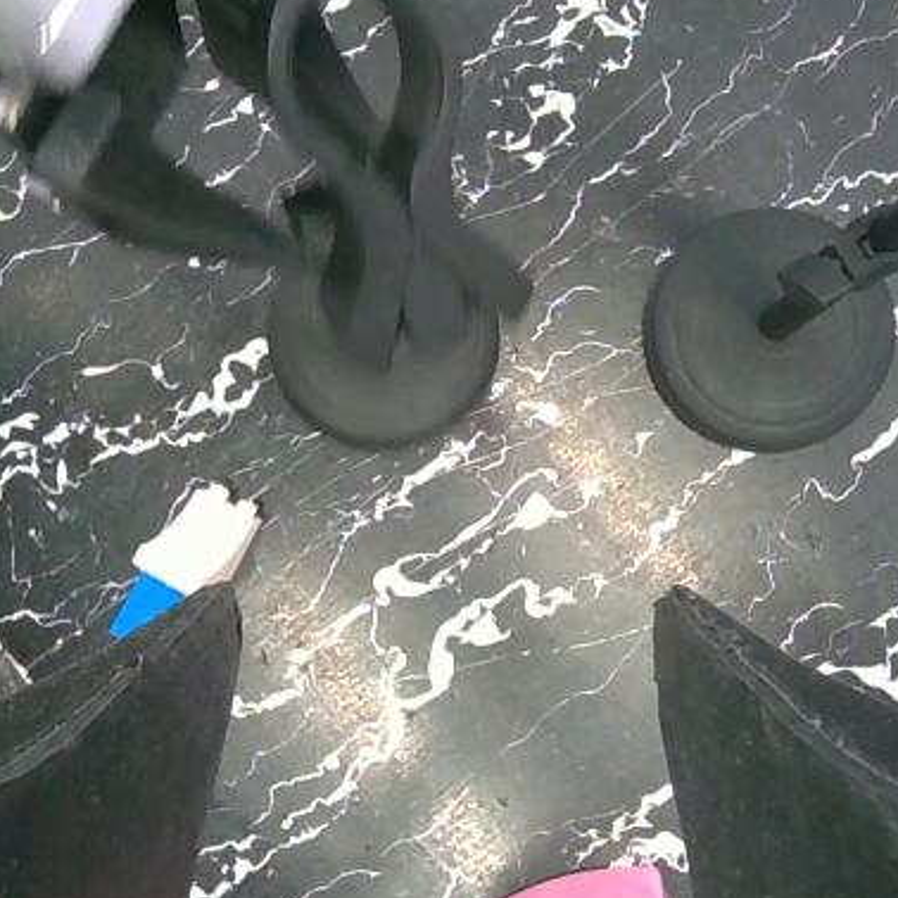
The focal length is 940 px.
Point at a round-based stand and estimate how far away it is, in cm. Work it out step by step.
Location: (754, 393)
Opposite edges: (690, 242), (843, 426)
Span in pixels = √((843 - 690)² + (426 - 242)²) = 239 px
True span ≈ 11.1 cm
Distance from the camera = focal length · true span / span in pixels = 940 · 11.1 / 239 = 43.7 cm
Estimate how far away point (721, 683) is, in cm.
11.1
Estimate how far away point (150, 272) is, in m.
0.468
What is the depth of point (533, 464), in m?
0.452
